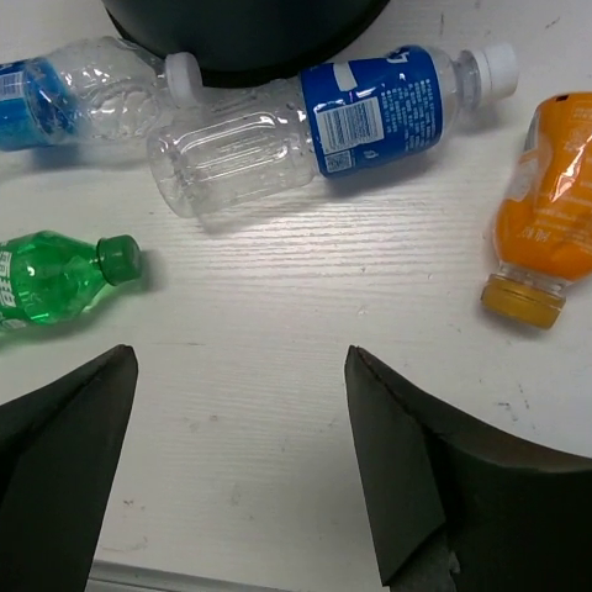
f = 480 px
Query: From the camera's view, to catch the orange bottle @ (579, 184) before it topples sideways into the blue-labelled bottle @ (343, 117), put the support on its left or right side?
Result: left
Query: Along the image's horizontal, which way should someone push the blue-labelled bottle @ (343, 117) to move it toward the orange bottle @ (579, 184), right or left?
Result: right
